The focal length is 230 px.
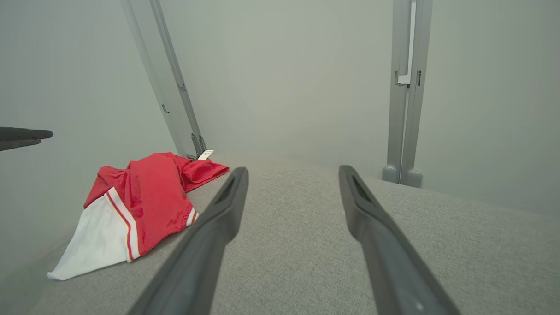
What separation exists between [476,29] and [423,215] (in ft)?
1.322

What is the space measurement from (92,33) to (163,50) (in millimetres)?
366

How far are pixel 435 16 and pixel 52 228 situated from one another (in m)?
1.195

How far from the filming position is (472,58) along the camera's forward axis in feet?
1.444

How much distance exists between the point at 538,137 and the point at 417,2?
370 millimetres

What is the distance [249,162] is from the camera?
529 mm

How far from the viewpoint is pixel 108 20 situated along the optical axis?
0.721 metres

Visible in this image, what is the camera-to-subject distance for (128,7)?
778 mm

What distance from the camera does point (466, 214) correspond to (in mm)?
285

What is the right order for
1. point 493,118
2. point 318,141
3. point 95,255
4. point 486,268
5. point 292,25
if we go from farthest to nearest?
point 318,141 > point 292,25 > point 493,118 > point 95,255 > point 486,268

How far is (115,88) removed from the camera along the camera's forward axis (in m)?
0.773

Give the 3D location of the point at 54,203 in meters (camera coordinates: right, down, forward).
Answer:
(-0.711, 0.144, 0.704)

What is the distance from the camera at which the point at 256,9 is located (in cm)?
71.1

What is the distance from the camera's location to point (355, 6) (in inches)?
21.10

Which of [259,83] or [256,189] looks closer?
[256,189]

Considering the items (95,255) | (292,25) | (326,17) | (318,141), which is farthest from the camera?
(318,141)

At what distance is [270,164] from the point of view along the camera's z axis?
19.78 inches

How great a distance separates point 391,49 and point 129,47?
2.753 ft

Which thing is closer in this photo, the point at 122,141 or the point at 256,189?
the point at 256,189

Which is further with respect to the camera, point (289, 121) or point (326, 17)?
point (289, 121)

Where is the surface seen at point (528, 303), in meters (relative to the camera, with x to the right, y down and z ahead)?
(0.209, 0.124, 0.173)

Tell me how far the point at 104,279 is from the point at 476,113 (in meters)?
0.723

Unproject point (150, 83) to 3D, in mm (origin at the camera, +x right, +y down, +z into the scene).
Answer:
(-486, -280, 855)
